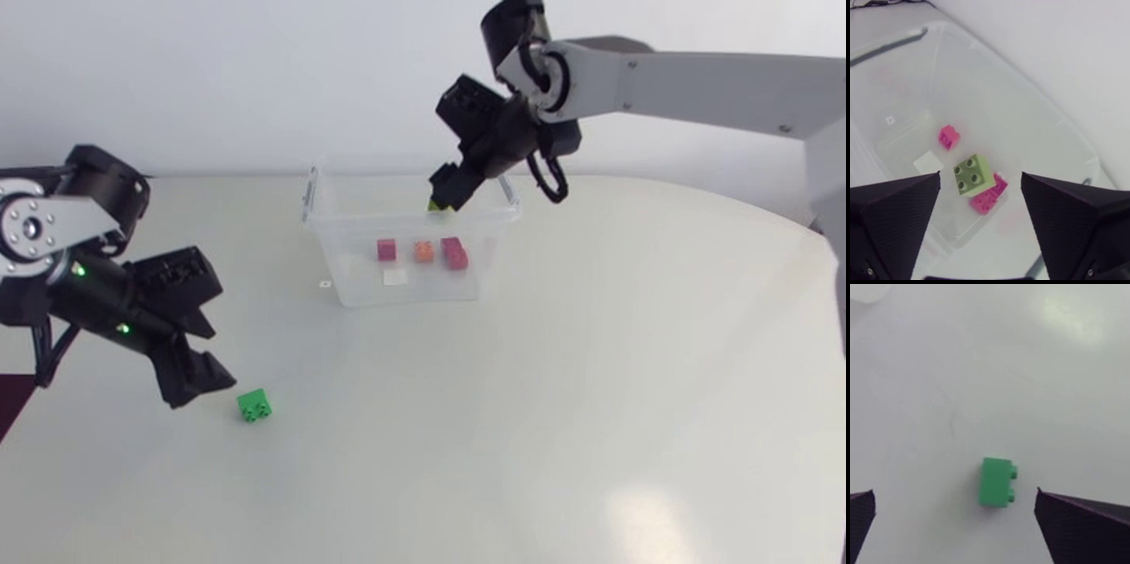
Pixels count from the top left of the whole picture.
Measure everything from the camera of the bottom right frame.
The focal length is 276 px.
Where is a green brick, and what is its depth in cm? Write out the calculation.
Pixel: (998, 483)
Opposite edges: (996, 506), (1000, 458)
Size in pixels = sqrt((1000 - 996)**2 + (506 - 458)**2) = 48 px
Actual size ~ 3.2 cm
Depth = focal length * actual size / size in pixels = 276 * 3.2 / 48 = 18.4 cm
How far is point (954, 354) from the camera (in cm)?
23.2
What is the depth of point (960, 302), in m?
0.24
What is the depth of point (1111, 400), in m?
0.20
